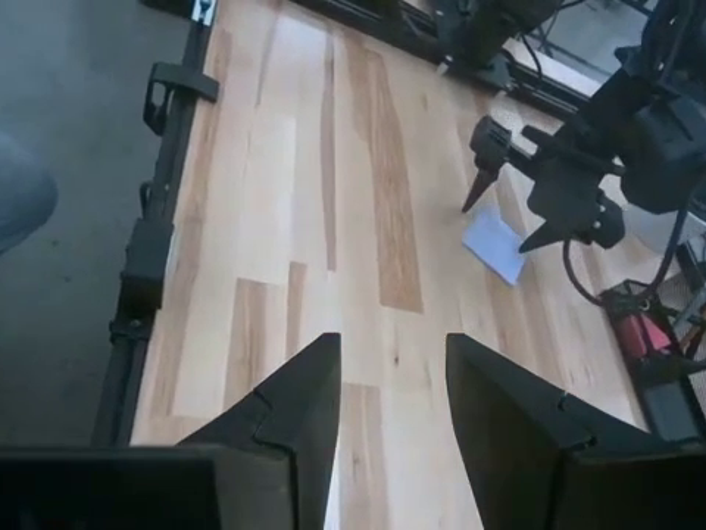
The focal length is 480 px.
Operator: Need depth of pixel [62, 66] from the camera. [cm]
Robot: Its depth is about 142.5cm.
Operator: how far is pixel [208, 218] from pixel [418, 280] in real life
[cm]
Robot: Best guess: 20.4cm.
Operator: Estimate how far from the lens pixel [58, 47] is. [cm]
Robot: Looks like 145.3cm.
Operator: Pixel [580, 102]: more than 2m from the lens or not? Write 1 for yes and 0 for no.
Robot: 0
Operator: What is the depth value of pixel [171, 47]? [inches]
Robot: About 65.5in.
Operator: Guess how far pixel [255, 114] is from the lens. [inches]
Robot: 18.7in or so.
